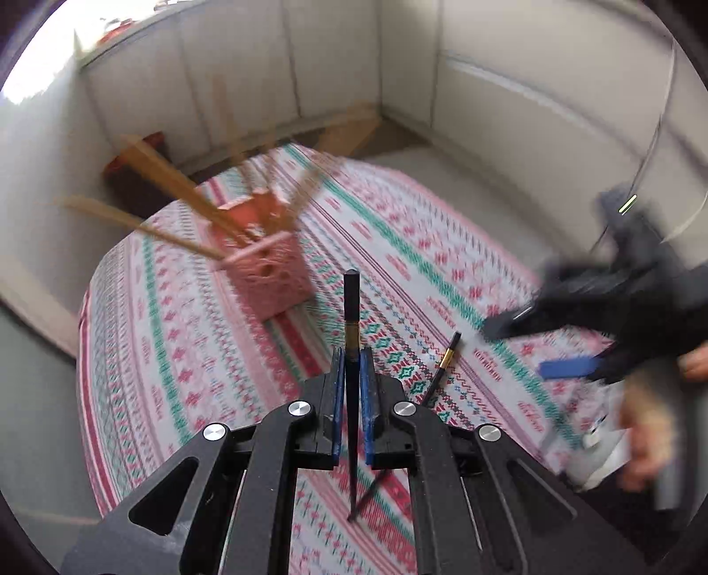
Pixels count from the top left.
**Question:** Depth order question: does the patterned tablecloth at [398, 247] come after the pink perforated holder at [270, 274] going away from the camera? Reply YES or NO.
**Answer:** YES

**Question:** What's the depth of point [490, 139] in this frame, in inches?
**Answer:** Depth: 26.7 inches.

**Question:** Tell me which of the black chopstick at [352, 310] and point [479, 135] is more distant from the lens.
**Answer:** It would be point [479, 135].

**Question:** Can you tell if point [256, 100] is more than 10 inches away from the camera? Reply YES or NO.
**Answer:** YES

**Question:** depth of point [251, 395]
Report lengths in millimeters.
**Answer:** 212 millimeters.

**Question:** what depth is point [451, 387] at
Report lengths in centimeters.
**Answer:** Close to 20.9 centimeters.

